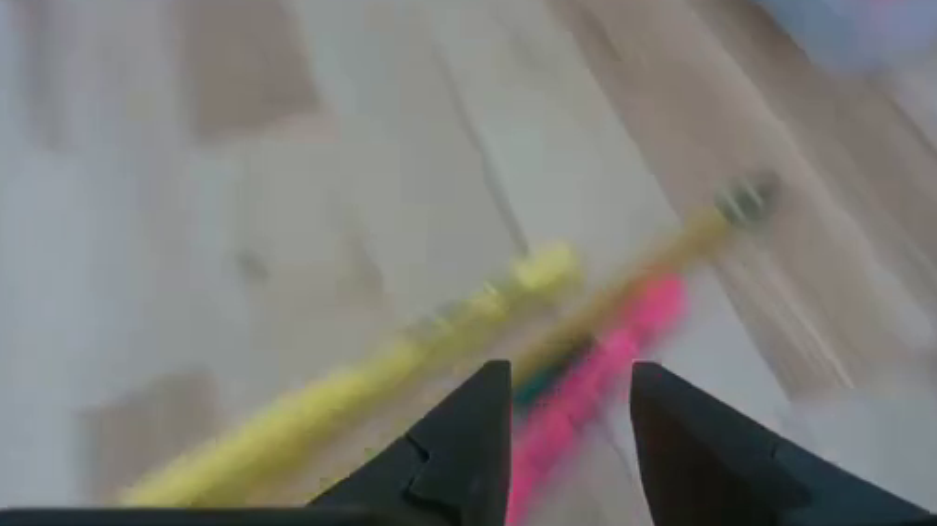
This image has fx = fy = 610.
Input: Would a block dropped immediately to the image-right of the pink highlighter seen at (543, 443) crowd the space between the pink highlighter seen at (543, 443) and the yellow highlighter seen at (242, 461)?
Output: No.
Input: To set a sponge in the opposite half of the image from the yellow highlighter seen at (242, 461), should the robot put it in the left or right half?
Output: Right.
